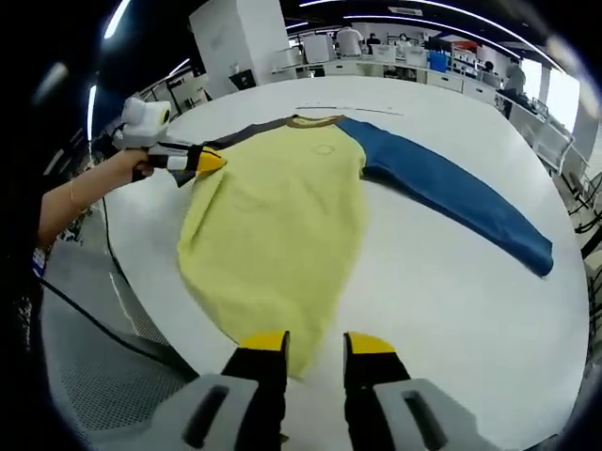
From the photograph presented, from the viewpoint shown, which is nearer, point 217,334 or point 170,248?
point 217,334

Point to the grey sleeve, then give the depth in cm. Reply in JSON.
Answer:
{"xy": [240, 133], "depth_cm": 41.1}

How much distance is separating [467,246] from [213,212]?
0.319 m

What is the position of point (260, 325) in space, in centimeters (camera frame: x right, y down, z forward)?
(-4.5, 7.4, 15.5)

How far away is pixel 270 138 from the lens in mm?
362

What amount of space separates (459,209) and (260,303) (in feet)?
0.793

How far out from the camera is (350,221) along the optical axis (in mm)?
200

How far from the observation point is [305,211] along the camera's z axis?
0.727 ft

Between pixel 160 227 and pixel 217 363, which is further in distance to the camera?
pixel 160 227

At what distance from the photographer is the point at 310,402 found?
112 millimetres

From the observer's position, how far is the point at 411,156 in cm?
25.3

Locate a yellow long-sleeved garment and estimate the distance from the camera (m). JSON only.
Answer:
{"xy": [282, 216], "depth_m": 0.224}

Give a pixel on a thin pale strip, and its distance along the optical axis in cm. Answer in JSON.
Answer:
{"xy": [348, 110], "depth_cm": 40.9}

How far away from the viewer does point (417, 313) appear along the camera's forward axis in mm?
139

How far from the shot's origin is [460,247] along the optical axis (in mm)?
162

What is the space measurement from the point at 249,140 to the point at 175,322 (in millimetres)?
377

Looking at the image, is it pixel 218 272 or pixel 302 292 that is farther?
pixel 218 272

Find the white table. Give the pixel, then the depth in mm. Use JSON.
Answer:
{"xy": [442, 310], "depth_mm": 134}

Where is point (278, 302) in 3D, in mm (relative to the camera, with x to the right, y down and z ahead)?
(-29, 55, 166)

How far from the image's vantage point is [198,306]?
17.6 centimetres

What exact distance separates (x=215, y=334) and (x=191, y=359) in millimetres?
42
